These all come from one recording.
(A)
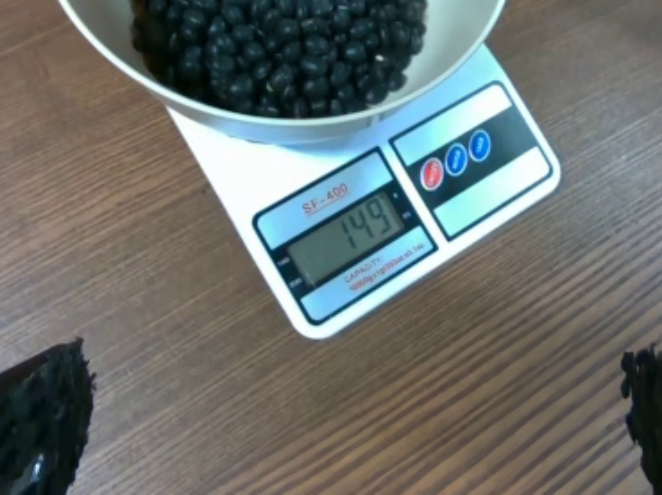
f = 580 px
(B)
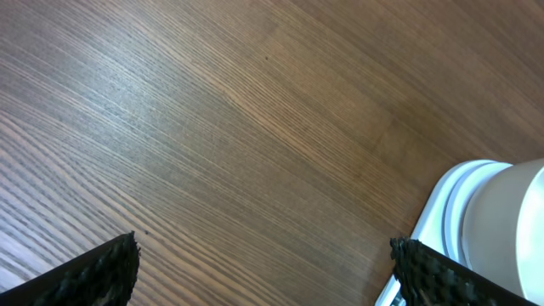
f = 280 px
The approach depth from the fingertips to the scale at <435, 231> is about 148 millimetres.
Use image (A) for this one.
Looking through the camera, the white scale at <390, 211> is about 269 millimetres away.
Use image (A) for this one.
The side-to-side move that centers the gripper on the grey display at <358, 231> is 7 millimetres to the left.
